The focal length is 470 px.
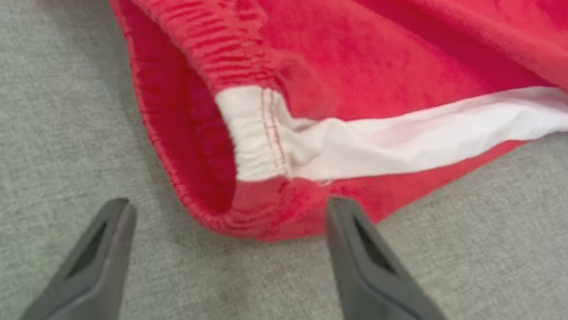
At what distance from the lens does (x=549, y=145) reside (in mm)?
241

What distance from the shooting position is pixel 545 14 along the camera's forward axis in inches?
8.58

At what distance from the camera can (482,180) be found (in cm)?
20.1

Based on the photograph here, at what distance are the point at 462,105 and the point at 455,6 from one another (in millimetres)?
37

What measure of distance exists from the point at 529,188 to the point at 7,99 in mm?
205

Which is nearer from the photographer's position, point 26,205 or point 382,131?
point 26,205

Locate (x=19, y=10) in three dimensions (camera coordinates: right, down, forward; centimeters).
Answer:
(-8.3, -4.7, 14.0)

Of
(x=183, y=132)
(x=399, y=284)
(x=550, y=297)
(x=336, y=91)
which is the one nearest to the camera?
(x=399, y=284)

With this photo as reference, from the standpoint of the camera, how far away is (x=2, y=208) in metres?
0.106

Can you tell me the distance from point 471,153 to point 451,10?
2.07 inches

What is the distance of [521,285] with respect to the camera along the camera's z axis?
18.2 centimetres

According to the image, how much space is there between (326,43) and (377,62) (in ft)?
0.074

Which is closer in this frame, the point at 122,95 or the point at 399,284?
the point at 399,284

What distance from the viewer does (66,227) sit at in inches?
4.37

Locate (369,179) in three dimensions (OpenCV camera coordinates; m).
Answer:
(0.027, 0.006, 0.153)

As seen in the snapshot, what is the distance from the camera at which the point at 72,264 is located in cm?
8.2

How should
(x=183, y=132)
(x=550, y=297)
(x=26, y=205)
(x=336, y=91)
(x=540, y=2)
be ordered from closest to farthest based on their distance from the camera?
(x=26, y=205)
(x=183, y=132)
(x=336, y=91)
(x=550, y=297)
(x=540, y=2)

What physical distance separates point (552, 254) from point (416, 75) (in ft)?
0.300

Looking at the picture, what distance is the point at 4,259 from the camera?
100 mm

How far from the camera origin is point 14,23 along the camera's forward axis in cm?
13.6

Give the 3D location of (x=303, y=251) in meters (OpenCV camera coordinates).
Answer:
(0.006, 0.027, 0.142)

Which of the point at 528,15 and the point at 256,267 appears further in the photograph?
the point at 528,15

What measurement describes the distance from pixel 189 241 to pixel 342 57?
8.2 cm
